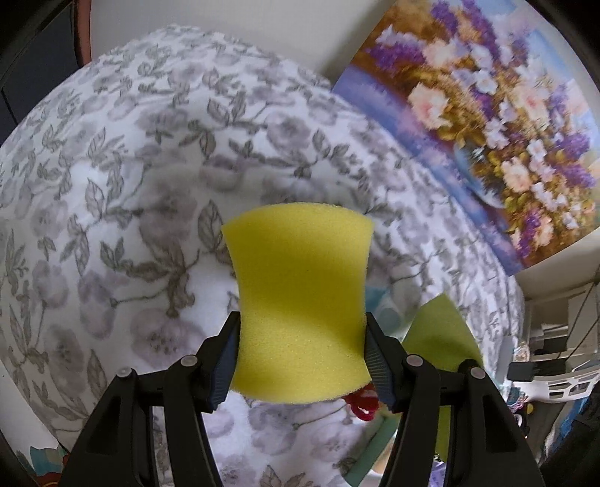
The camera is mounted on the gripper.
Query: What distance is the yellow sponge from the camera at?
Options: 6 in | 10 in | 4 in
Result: 4 in
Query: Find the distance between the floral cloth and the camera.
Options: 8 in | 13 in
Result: 8 in
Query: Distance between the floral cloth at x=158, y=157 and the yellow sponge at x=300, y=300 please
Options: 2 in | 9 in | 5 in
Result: 9 in
